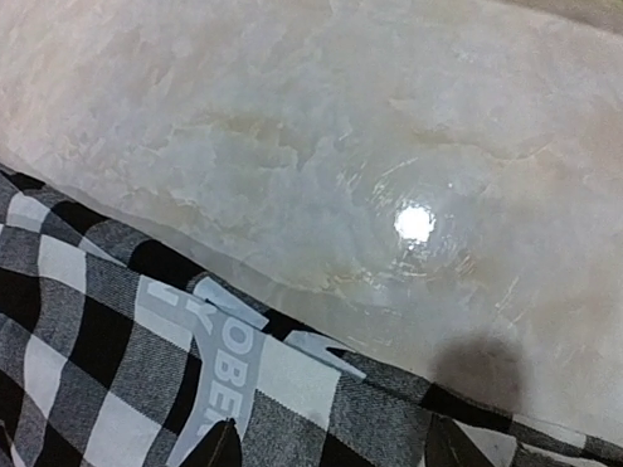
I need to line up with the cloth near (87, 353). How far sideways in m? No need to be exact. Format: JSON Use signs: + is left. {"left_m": 0.12}
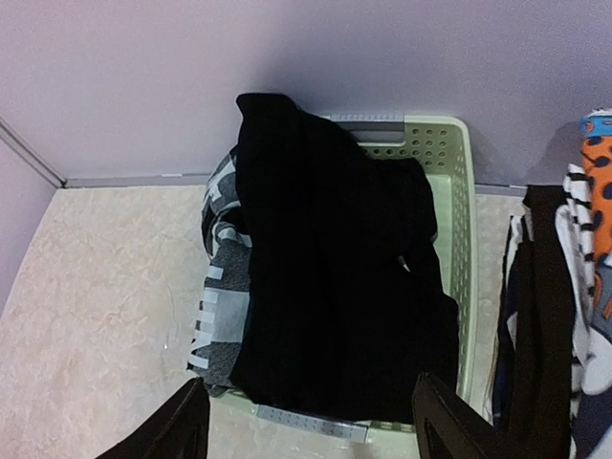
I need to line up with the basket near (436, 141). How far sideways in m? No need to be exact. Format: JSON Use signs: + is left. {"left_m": -0.13}
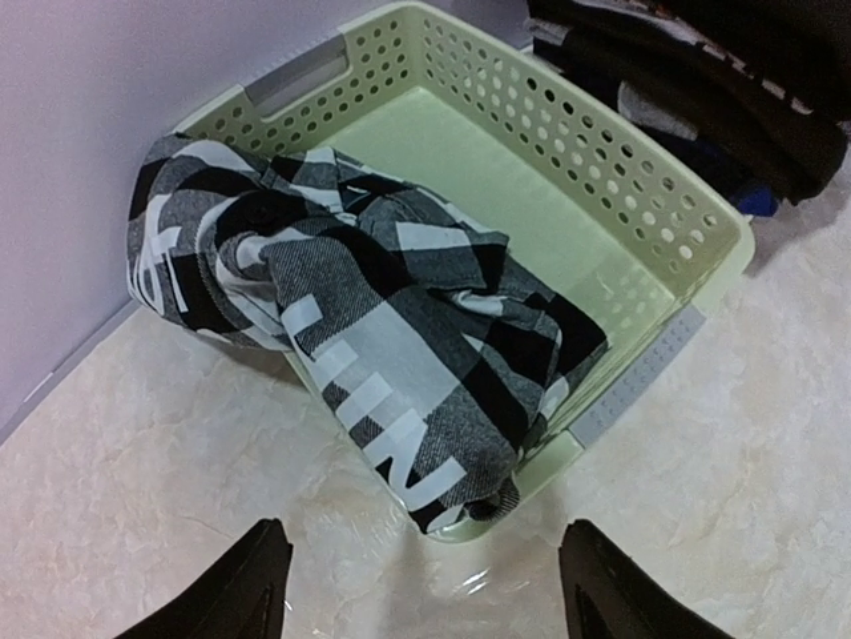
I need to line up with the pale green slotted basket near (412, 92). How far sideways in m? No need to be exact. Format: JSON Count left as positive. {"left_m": 0.01}
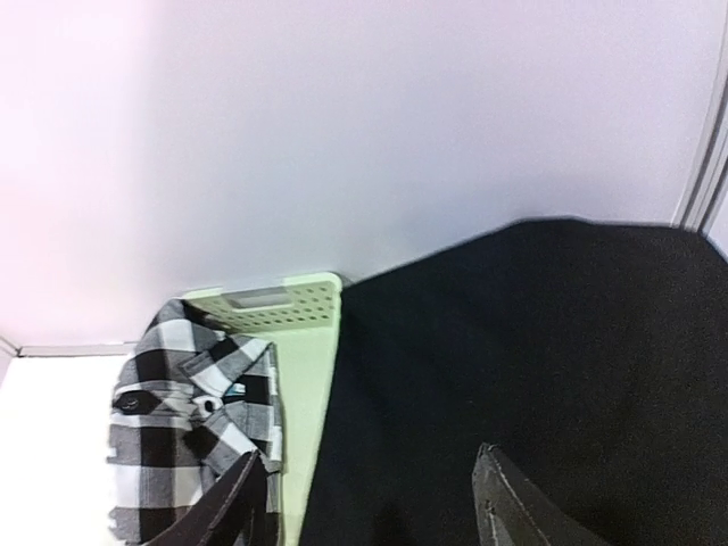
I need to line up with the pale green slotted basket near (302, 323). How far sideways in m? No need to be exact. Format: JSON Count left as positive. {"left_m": 0.07}
